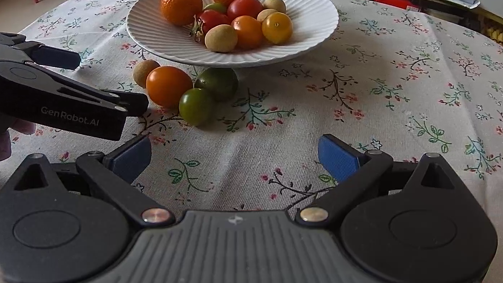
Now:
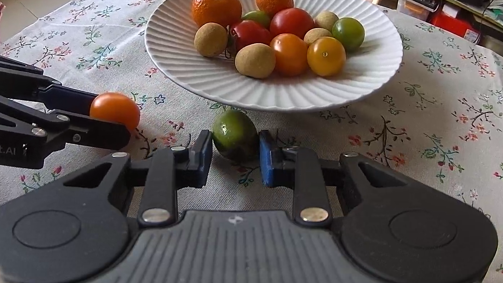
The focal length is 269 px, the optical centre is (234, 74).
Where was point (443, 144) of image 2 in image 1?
[387, 84]
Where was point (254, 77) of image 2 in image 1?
[222, 51]
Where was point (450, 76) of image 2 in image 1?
[386, 36]
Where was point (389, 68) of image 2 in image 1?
[329, 29]
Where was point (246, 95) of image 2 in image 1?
[221, 59]
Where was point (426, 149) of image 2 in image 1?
[373, 89]
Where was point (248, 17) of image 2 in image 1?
[209, 8]
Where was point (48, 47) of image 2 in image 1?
hidden
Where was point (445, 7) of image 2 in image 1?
out of view
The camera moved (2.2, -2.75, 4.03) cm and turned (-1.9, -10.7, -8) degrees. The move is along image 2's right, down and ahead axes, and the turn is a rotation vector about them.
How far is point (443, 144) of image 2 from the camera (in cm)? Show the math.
In image 1: (387, 84)
Lens distortion: too large to triangulate
Estimated depth: about 15.0 cm
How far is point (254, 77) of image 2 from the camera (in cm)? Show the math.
In image 1: (222, 51)
Lens distortion: small
Corrected for the turn = (222, 51) rotated by (1.9, 10.7, 8) degrees = (276, 44)
Disparity in y = 44 - 77 = -33 px
Pixels from centre = 44 - 74 = -30 px
Depth = (focal length * move down - pixels from centre * move ahead) / disparity = (269 * (-2.75) - (-30) * 4.03) / (-33) = (-739.75 - (-120.9)) / (-33) = -618.85 / (-33) = 18.8 cm
